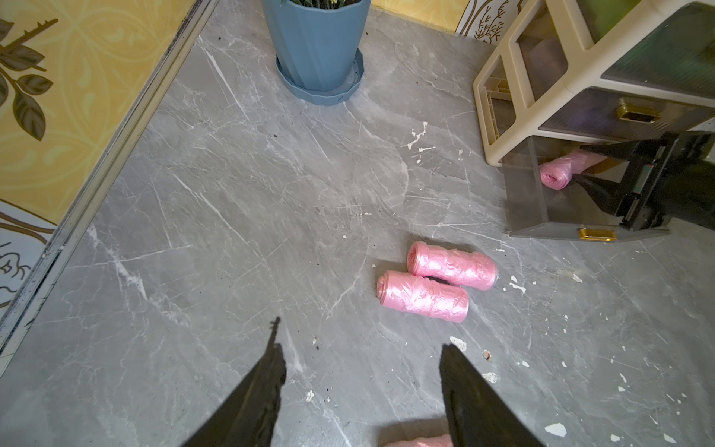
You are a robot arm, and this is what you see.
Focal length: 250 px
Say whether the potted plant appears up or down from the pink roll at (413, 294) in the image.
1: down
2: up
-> 2
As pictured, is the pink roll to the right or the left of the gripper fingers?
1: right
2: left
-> 1
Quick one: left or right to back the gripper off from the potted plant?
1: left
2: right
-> 2
